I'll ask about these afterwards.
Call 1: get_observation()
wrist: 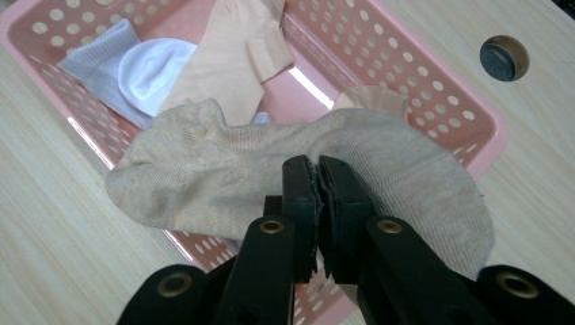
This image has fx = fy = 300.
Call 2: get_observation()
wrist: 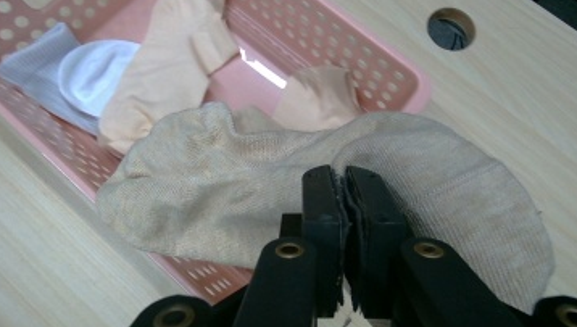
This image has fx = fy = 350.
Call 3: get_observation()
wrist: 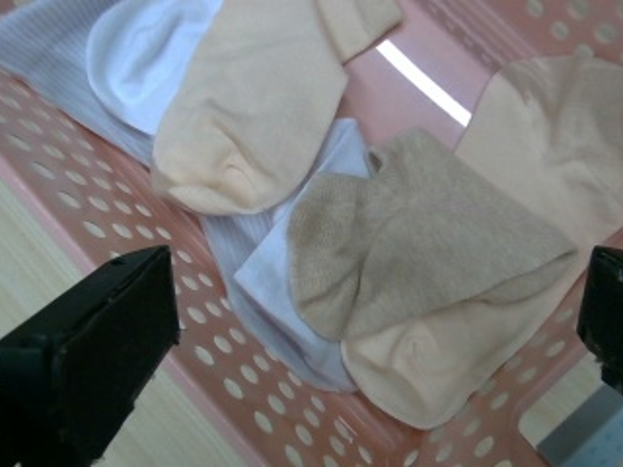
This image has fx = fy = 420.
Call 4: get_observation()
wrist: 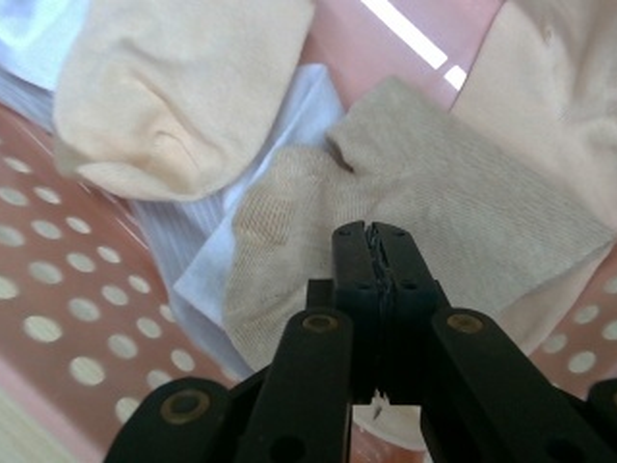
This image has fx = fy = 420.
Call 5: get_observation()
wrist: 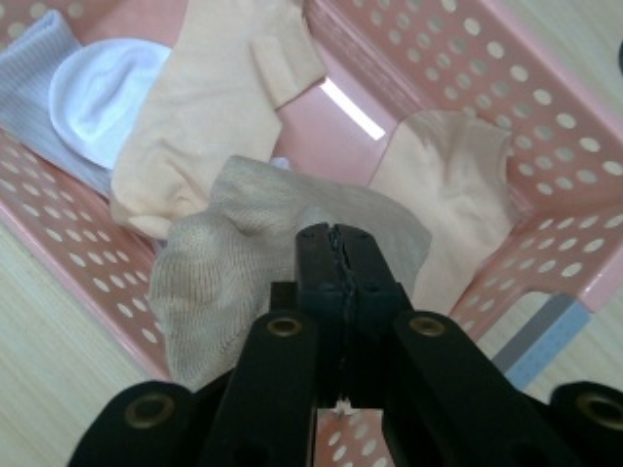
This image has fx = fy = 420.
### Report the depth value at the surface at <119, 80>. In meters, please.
0.240

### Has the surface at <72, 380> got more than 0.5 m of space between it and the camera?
no

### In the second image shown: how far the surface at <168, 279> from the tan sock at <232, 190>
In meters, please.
0.184

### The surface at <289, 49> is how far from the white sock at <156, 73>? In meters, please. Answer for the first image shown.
0.126

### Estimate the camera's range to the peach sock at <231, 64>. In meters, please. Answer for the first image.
0.268

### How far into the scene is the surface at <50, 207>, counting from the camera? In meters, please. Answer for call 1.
0.260

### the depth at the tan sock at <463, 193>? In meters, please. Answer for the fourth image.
0.138

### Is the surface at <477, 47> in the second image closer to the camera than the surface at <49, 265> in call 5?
no

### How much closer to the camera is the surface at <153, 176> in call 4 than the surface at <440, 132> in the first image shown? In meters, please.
0.100

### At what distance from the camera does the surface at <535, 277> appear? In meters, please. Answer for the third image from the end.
0.177

